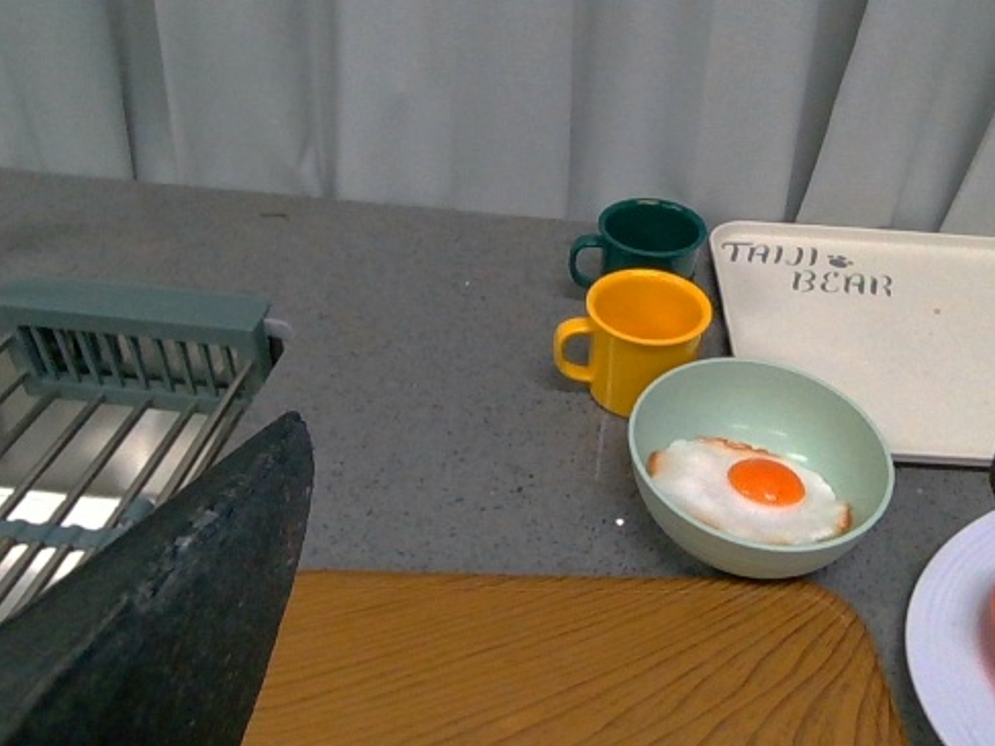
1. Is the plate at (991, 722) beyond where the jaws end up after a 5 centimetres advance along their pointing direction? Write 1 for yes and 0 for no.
1
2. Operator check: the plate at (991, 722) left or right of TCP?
right
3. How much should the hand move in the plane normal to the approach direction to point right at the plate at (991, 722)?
right by 16.8 centimetres, down by 26.1 centimetres
